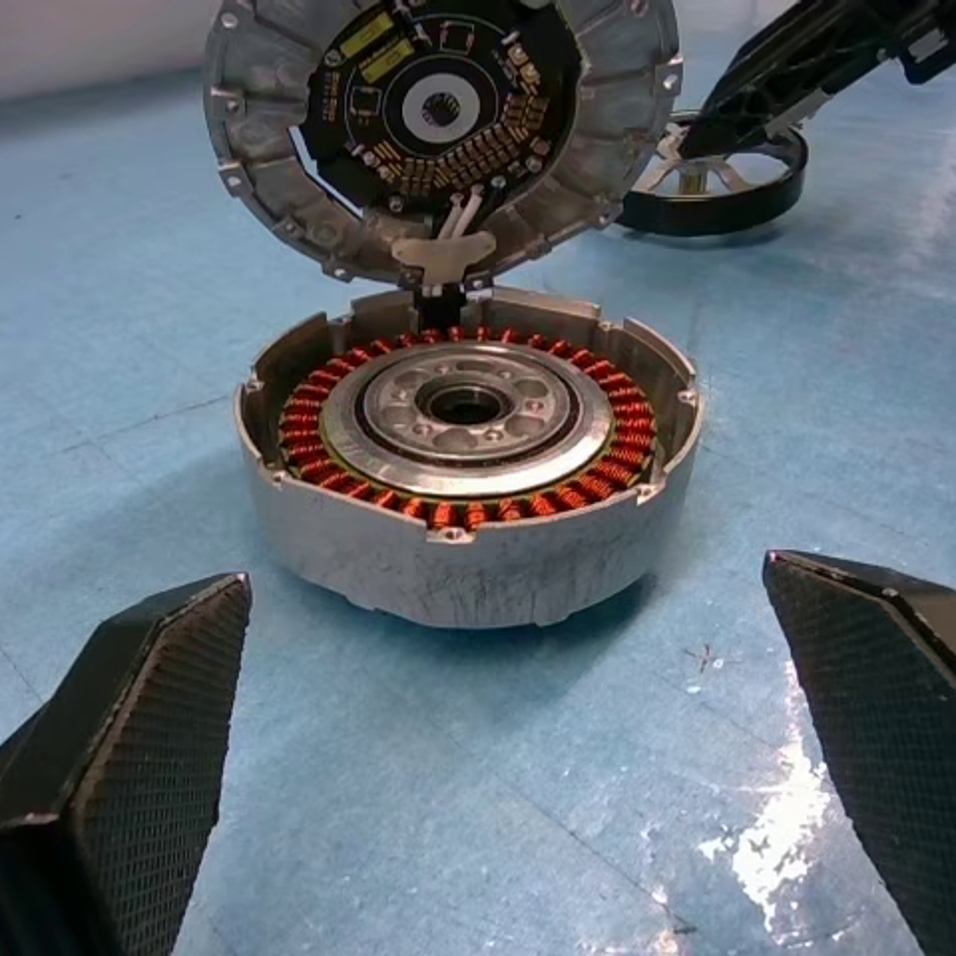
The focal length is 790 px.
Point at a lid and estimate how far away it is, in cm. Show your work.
Location: (425, 144)
Opposite edges: (214, 143), (656, 143)
Size in the image = 656 - 214 = 442 px
Physical size ~ 9.2 cm
Depth = focal length * physical size / size in the image = 790 * 9.2 / 442 = 16.4 cm
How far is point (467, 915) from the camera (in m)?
0.115
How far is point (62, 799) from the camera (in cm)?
6.1
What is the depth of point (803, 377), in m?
0.226
